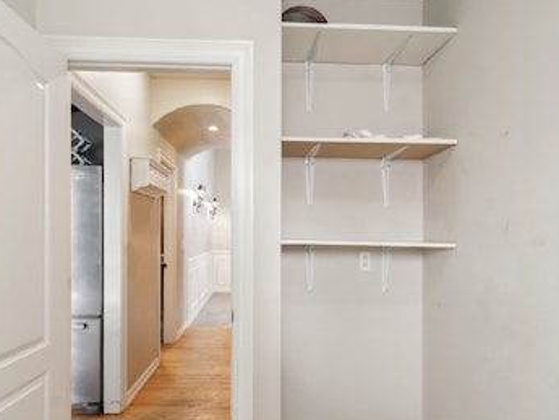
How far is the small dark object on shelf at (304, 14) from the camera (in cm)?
204.9
